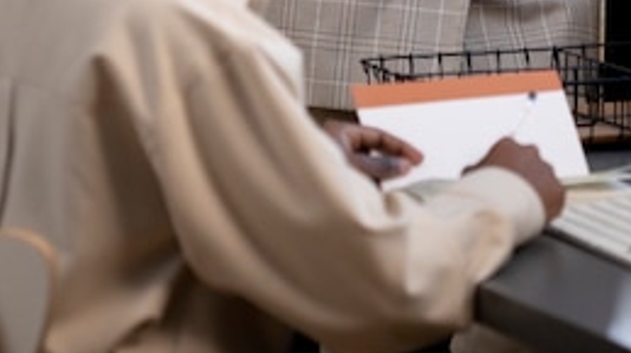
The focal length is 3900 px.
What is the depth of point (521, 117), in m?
3.527
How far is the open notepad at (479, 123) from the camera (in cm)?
350.1
